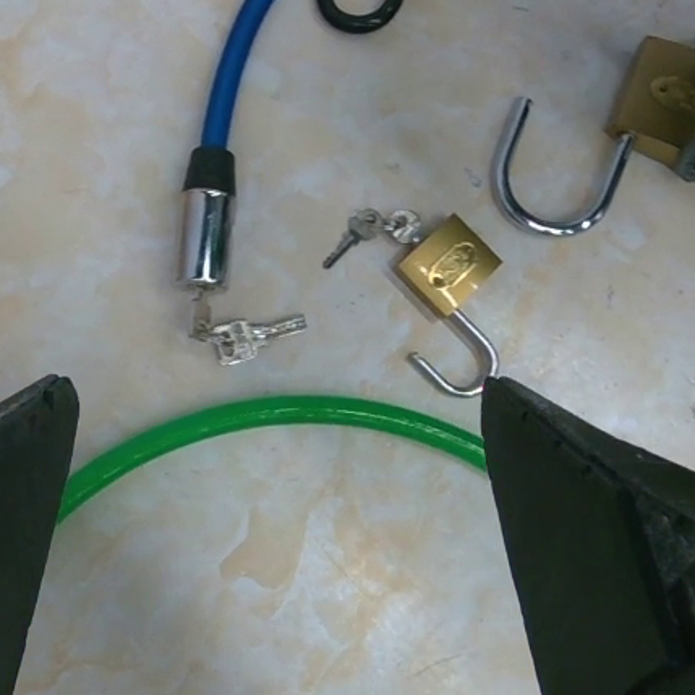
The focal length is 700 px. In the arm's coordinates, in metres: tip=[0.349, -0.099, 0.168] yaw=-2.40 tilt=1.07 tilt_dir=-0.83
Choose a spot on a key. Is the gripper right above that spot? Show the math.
Key: pixel (363, 225)
Spot straight below the gripper: (281, 423)
Gap right in the image ≈ 0.037 m
Gap up in the image ≈ 0.087 m
Image right, in the arm's axes = (cos(yaw), sin(yaw)) = (cos(-2.40), sin(-2.40)) = (-0.737, -0.675)
Image up, in the arm's axes = (-sin(yaw), cos(yaw)) = (0.675, -0.737)
Move = gap right · image right + gap up · image up = 0.037 · (-0.737, -0.675) + 0.087 · (0.675, -0.737) = (0.031, -0.089) m
Goal = tip + move = (0.349, -0.099) + (0.031, -0.089) = (0.380, -0.188) m
Distance to move = √(0.031² + (-0.089)²) = 0.094 m
Lined up (within 0.02 m)? 0.094 ≥ 0.02, so no
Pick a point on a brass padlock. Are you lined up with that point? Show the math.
Brass padlock: pixel (449, 264)
Spot straight below the gripper: (281, 423)
Gap right in the image ≈ 0.073 m
Gap up in the image ≈ 0.068 m
Image right, in the arm's axes = (cos(yaw), sin(yaw)) = (cos(-2.40), sin(-2.40)) = (-0.737, -0.675)
Image up, in the arm's axes = (-sin(yaw), cos(yaw)) = (0.675, -0.737)
Move = gap right · image right + gap up · image up = 0.073 · (-0.737, -0.675) + 0.068 · (0.675, -0.737) = (-0.008, -0.099) m
Goal = tip + move = (0.349, -0.099) + (-0.008, -0.099) = (0.341, -0.198) m
Distance to move = √((-0.008)² + (-0.099)²) = 0.099 m
Lined up (within 0.02 m)? 0.099 ≥ 0.02, so no
